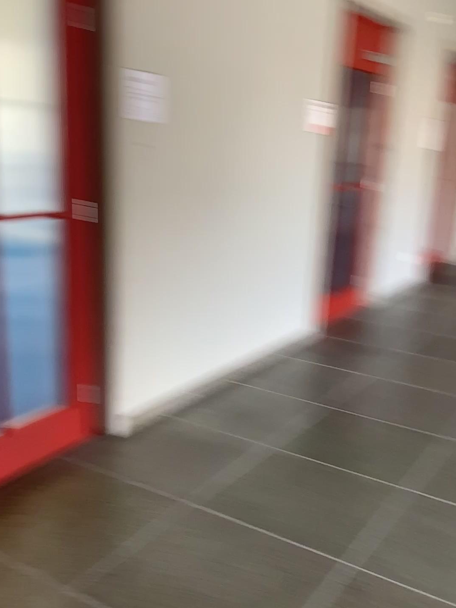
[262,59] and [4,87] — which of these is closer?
[4,87]

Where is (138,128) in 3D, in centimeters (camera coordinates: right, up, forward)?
(-42, 82, 323)

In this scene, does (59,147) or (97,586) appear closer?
(97,586)

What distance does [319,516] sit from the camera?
268 cm

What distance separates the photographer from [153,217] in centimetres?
345

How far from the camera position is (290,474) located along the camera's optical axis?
302 centimetres

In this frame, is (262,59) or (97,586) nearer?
(97,586)

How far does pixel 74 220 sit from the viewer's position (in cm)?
300

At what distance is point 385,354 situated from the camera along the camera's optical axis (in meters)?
4.92

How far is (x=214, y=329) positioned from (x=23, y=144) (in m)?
1.78

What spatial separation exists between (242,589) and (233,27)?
2918 mm

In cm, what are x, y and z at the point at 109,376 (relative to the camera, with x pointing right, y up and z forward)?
(-58, -36, 334)

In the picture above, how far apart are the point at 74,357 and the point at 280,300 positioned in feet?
7.00

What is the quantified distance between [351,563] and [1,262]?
68.5 inches

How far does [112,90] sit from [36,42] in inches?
16.4

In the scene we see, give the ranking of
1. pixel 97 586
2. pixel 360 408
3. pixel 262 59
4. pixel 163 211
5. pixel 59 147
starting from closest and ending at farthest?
pixel 97 586 → pixel 59 147 → pixel 163 211 → pixel 360 408 → pixel 262 59

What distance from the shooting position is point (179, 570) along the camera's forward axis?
2.29 metres

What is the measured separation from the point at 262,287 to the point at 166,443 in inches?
65.1

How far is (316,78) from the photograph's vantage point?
492cm

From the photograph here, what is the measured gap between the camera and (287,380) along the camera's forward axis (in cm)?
430

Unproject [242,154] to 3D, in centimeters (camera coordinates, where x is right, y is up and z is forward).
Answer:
(9, 90, 413)

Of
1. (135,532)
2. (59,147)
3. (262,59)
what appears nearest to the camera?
(135,532)

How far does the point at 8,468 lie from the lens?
9.28 ft
